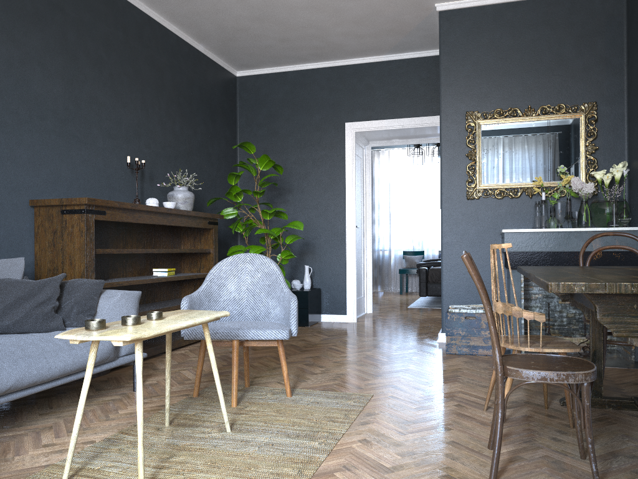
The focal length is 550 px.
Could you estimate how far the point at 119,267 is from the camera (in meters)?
4.47

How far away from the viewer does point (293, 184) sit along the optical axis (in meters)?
6.53

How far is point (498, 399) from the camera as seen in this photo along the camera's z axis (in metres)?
1.99

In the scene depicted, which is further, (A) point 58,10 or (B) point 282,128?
(B) point 282,128

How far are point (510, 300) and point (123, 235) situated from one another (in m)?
3.12

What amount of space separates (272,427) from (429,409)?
0.83 m

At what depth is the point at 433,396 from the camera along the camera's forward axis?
122 inches

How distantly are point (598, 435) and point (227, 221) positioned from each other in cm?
478

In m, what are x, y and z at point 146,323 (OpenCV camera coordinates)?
(-0.67, 0.29, 2.15)

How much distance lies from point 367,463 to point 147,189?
139 inches

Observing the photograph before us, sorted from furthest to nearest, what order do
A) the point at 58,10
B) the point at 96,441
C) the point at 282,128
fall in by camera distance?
the point at 282,128 → the point at 58,10 → the point at 96,441

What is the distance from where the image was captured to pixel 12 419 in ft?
8.97

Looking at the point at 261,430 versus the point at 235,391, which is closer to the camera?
the point at 261,430

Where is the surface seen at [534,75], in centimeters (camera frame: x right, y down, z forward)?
(183, -147, 470)

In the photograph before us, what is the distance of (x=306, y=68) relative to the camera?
6.48 meters

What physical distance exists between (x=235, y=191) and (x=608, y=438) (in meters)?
3.82

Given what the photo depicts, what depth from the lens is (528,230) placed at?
4.14 m

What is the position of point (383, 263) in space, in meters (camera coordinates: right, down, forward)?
(1.26, 0.30, 10.78)

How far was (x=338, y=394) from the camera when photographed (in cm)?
314

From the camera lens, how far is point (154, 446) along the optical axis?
7.65 ft

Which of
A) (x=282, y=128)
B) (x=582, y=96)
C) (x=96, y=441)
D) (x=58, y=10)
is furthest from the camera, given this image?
(x=282, y=128)

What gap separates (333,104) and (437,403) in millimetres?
4274

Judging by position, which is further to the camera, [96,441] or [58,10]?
[58,10]
